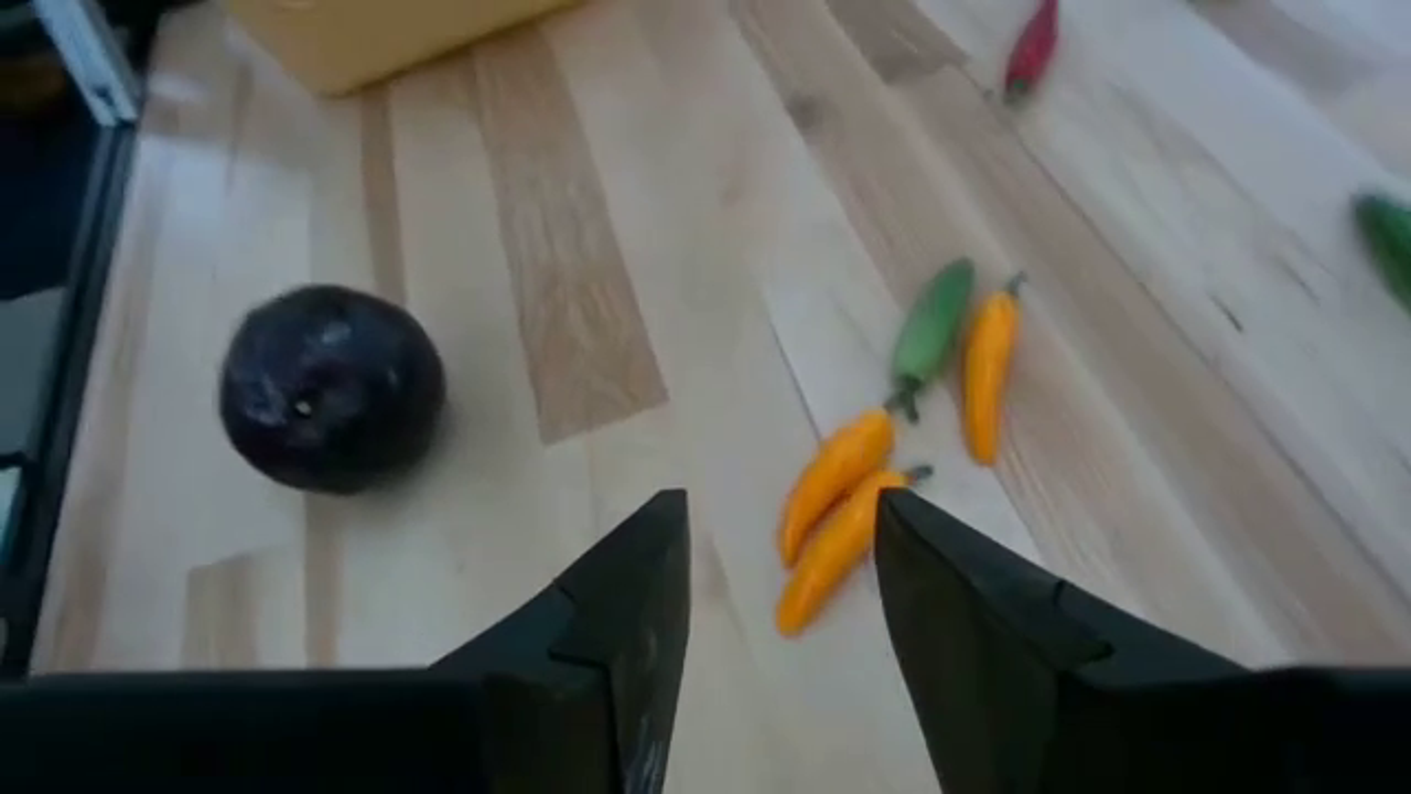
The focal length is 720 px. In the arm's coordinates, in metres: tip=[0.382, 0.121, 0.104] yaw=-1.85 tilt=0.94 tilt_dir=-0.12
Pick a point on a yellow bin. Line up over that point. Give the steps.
Yellow bin: pixel (340, 43)
Where the gripper would land: (834, 670)
Gap right in the image ≈ -0.207 m
Gap up in the image ≈ 0.287 m
Image right, in the arm's axes = (cos(yaw), sin(yaw)) = (cos(-1.85), sin(-1.85)) = (-0.276, -0.961)
Image up, in the arm's axes = (-sin(yaw), cos(yaw)) = (0.961, -0.276)
Move = gap right × image right + gap up × image up = -0.207 × (-0.276, -0.961) + 0.287 × (0.961, -0.276) = (0.333, 0.120) m
Goal = tip + move = (0.382, 0.121) + (0.333, 0.120) = (0.715, 0.241) m
Length of the move = √(0.333² + 0.120²) = 0.354 m
Lined up to begin with (within 0.02 m)? 0.354 ≥ 0.02, so no
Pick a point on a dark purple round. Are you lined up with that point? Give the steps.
Dark purple round: pixel (331, 371)
Where the gripper would land: (834, 670)
Gap right in the image ≈ -0.137 m
Gap up in the image ≈ 0.078 m
Image right, in the arm's axes = (cos(yaw), sin(yaw)) = (cos(-1.85), sin(-1.85)) = (-0.276, -0.961)
Image up, in the arm's axes = (-sin(yaw), cos(yaw)) = (0.961, -0.276)
Move = gap right × image right + gap up × image up = -0.137 × (-0.276, -0.961) + 0.078 × (0.961, -0.276) = (0.113, 0.110) m
Goal = tip + move = (0.382, 0.121) + (0.113, 0.110) = (0.495, 0.231) m
Length of the move = √(0.113² + 0.110²) = 0.158 m
Lined up (within 0.02 m)? 0.158 ≥ 0.02, so no
